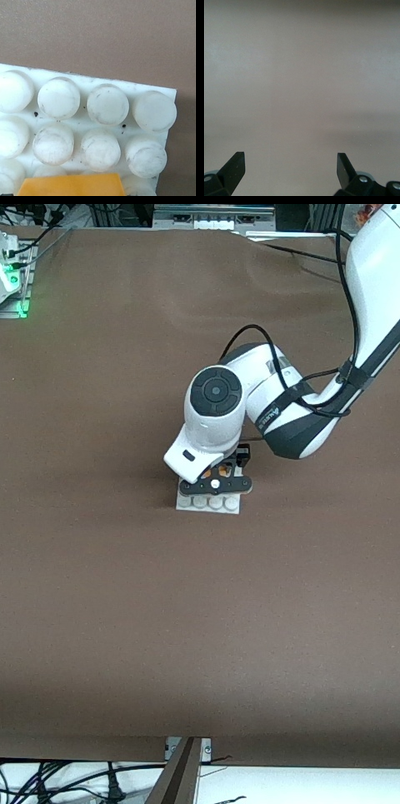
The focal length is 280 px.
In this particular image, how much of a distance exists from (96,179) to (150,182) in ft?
0.18

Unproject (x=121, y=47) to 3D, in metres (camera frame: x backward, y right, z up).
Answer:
(-0.197, 0.017, 0.036)

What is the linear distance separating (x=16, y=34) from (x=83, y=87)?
0.06 metres

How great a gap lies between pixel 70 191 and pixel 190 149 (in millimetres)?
107

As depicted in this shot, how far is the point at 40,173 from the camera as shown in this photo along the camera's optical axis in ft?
0.62

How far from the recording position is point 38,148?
0.19 meters

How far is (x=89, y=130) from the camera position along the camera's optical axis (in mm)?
195

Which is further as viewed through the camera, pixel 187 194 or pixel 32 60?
pixel 187 194

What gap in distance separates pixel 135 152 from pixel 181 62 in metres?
0.07

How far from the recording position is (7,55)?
193 millimetres

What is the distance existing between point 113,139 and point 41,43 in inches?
3.30

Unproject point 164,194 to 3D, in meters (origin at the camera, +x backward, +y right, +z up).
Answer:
(-0.219, 0.053, -0.077)

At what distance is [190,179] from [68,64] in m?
0.13

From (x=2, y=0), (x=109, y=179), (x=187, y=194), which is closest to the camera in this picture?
(x=109, y=179)

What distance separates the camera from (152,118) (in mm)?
188

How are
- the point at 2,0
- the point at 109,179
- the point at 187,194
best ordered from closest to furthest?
the point at 109,179
the point at 2,0
the point at 187,194

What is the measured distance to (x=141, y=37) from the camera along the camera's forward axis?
0.20 metres

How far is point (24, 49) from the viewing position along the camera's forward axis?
193mm

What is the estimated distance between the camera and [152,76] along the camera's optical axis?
0.20m

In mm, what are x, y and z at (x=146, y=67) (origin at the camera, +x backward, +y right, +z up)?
(-200, 34, 22)

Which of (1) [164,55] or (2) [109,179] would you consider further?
(1) [164,55]

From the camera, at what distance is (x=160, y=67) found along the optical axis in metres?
0.20
